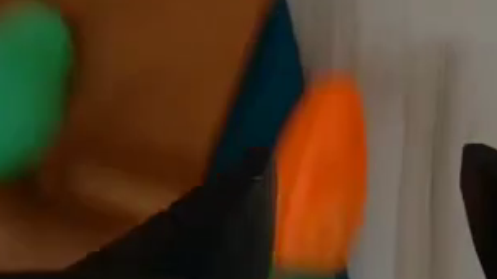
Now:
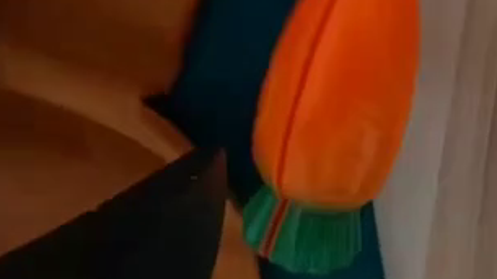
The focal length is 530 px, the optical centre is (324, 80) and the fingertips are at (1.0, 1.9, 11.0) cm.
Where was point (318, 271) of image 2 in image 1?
out of view
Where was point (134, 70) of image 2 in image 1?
[174, 181]
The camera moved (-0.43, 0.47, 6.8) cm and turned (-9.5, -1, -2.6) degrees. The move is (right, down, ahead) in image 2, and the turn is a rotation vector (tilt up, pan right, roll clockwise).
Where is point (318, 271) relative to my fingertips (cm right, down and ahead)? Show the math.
In image 1: out of view, so can't triangulate
Estimated depth ≈ 14.2 cm
Right of the camera = (x - centre x) × depth / focal length = (318 - 324) × 14.2 / 530 = -0.2 cm
Down from the camera = (y - centre y) × depth / focal length = (271 - 80) × 14.2 / 530 = 5.1 cm
From the fingertips = (right, down, depth) - fingertips = (-0.2, 5.1, 14.2) - (1.0, 1.9, 11.0) = (-1.2, 3.2, 3.2) cm
Between the fingers? no
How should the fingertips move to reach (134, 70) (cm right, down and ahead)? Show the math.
In image 1: (174, 181)
Lens distortion: small
Without the rotation = (174, 181) rotated by (9.5, 1, 2.6) degrees = (184, 85)
Disparity in x = 184 - 134 = 50 px
Pixels from centre = 184 - 324 = -140 px
Depth = (focal length × move right - pixels from centre × move ahead) / disparity = (530 × (-0.43) - (-140) × 6.8) / 50 = (-227.9 - (-952)) / 50 = 724.1 / 50 = 14.5 cm
Right of the camera = (x - centre x) × depth / focal length = (134 - 324) × 14.5 / 530 = -5.2 cm
Down from the camera = (y - centre y) × depth / focal length = (70 - 80) × 14.5 / 530 = -0.3 cm
From the fingertips = (right, down, depth) - fingertips = (-5.2, -0.3, 14.5) - (1.0, 1.9, 11.0) = (-6.2, -2.2, 3.5) cm
Between the fingers? no
